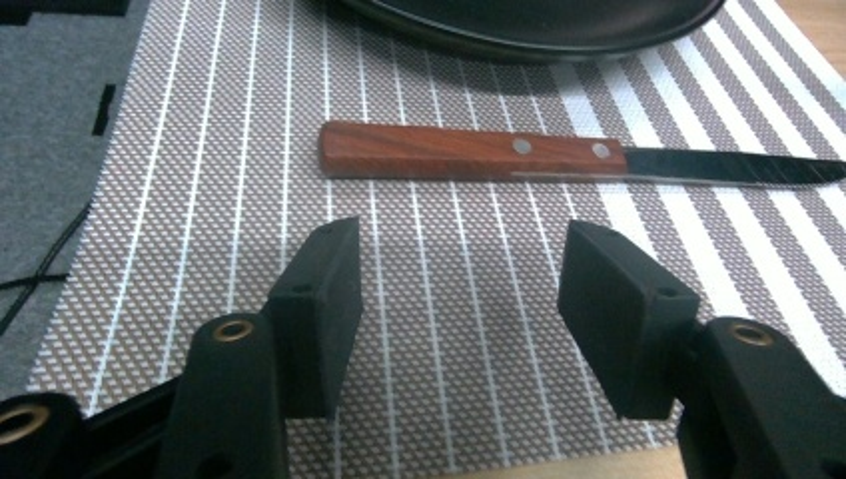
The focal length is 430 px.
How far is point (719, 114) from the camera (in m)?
0.177
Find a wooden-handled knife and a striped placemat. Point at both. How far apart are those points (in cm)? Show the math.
Wooden-handled knife: pixel (368, 150), depth ≈ 12.6 cm
Striped placemat: pixel (473, 394), depth ≈ 10.6 cm
Offset across the image ≈ 7.0 cm
Depth offset = 12.6 - 10.6 = 2.0 cm
Distance = sqrt(offset across the image^2 + depth offset^2) = sqrt(7.0^2 + 2.0^2) = 7.3 cm
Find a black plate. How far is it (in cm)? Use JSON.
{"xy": [517, 40], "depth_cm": 13.7}
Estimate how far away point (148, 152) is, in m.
0.128
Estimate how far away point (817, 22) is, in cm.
22.8
